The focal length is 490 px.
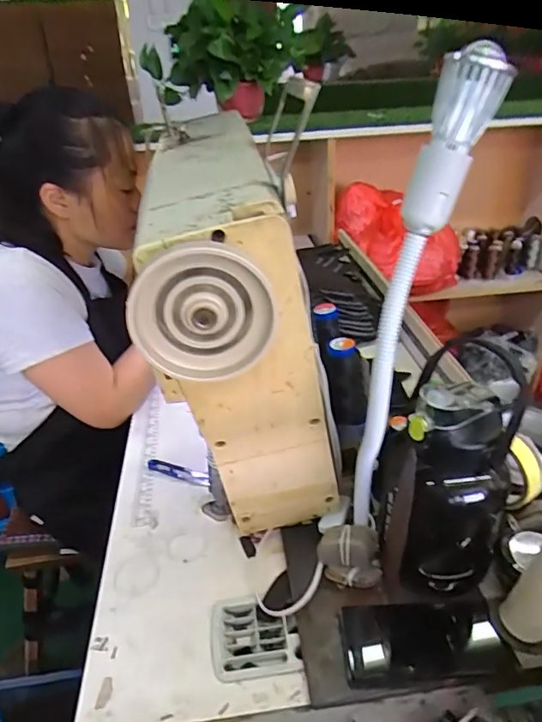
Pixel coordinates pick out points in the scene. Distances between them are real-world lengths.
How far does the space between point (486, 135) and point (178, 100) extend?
3.889 ft

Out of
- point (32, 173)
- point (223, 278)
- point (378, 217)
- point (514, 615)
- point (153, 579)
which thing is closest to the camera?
point (223, 278)

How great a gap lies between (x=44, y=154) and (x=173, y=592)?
0.641 metres

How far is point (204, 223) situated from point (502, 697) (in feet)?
1.799

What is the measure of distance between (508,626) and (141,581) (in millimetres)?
399

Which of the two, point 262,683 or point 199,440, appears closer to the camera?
point 262,683

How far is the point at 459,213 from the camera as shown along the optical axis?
220.0 cm

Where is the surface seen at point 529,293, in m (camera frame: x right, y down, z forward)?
(0.950, -0.247, 1.812)

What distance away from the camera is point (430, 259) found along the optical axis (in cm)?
158.5

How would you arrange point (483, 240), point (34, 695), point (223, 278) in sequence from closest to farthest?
point (223, 278) → point (34, 695) → point (483, 240)

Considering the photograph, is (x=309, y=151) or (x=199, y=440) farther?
(x=309, y=151)

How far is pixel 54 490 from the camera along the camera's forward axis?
0.867 metres

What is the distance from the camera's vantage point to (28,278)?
0.741 meters

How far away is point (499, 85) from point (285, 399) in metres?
0.309

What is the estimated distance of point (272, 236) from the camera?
0.400 metres

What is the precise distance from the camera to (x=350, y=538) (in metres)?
0.543

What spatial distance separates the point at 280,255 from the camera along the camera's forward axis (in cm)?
40.9

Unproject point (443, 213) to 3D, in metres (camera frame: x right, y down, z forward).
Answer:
(0.129, -0.109, 0.367)

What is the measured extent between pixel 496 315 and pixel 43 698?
1853 millimetres

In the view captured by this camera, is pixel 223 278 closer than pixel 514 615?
Yes

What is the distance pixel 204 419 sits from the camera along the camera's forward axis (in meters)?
0.495

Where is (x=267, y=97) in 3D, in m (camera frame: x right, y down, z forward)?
(-0.013, -0.884, 1.653)

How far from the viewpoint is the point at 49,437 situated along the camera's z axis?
0.858 metres
